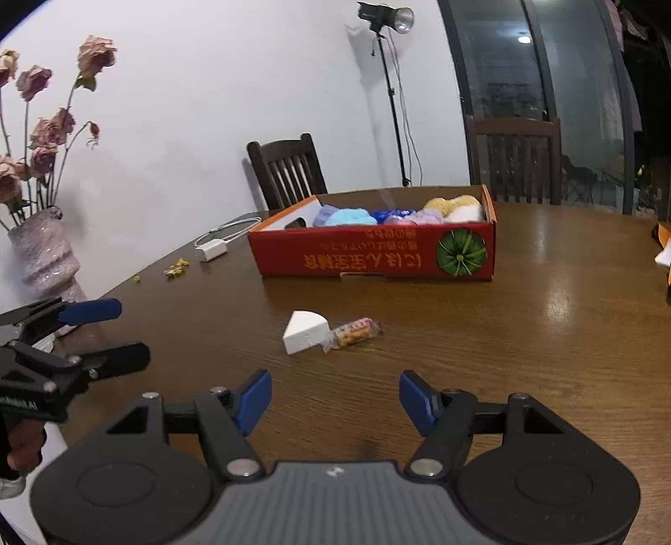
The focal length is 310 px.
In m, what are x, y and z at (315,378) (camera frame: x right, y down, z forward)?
(-0.018, 0.062, 0.250)

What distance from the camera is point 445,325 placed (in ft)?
0.909

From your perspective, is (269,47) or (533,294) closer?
(533,294)

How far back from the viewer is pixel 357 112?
164.4cm

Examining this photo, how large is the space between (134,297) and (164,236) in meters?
0.281

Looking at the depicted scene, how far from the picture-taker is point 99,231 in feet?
1.859

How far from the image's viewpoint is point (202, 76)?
72.2 cm

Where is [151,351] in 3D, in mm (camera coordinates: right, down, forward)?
(-229, 60, 333)

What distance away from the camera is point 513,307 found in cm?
27.7

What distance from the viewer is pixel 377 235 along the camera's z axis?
13.81 inches

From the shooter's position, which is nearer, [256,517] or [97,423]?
[256,517]

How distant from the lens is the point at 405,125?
5.545 ft

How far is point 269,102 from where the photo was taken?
100.3 centimetres

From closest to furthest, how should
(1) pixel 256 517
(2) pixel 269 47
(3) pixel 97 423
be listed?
(1) pixel 256 517, (3) pixel 97 423, (2) pixel 269 47

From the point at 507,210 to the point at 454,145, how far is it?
1.438 m

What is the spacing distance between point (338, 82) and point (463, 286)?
5.335ft

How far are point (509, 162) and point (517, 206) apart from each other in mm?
753
